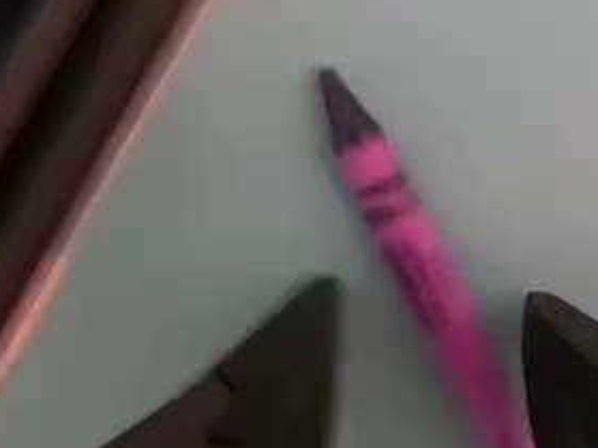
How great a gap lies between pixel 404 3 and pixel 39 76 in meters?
0.057

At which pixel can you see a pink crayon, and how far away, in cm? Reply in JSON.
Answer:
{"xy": [393, 224], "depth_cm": 10.7}

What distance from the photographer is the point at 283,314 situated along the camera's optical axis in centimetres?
9.5

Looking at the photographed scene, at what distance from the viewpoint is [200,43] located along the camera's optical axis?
0.107 metres

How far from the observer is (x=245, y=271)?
0.362ft

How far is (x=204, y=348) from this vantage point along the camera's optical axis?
0.365ft

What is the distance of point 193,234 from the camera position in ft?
0.361

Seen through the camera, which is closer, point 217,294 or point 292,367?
point 292,367

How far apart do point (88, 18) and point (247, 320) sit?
0.053 meters

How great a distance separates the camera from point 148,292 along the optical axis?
111 mm

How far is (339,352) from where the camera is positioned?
0.110 metres

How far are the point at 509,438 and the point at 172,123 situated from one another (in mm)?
72

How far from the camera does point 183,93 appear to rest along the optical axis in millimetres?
108

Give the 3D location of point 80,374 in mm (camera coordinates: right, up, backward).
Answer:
(-34, -23, -112)

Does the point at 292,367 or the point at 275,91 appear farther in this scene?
the point at 275,91

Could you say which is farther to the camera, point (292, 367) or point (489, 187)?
point (489, 187)

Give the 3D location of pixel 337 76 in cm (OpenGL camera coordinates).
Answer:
(0.6, 2.3, -10.6)

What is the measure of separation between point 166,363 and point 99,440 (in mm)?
16
